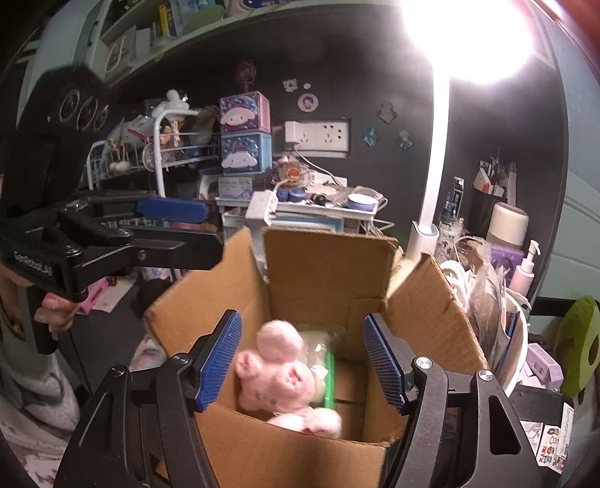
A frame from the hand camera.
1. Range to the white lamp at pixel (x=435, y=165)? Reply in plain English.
The white lamp at pixel (x=435, y=165) appears at a camera distance of 31.7 cm.
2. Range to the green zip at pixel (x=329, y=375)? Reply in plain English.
The green zip at pixel (x=329, y=375) appears at a camera distance of 21.5 cm.
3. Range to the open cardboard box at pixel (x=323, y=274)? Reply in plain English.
The open cardboard box at pixel (x=323, y=274) appears at a camera distance of 23.3 cm.
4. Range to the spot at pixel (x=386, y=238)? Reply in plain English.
The spot at pixel (x=386, y=238) appears at a camera distance of 19.9 cm.
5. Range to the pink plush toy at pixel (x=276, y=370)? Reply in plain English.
The pink plush toy at pixel (x=276, y=370) appears at a camera distance of 18.6 cm.
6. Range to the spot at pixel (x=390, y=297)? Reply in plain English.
The spot at pixel (x=390, y=297) appears at a camera distance of 21.5 cm.
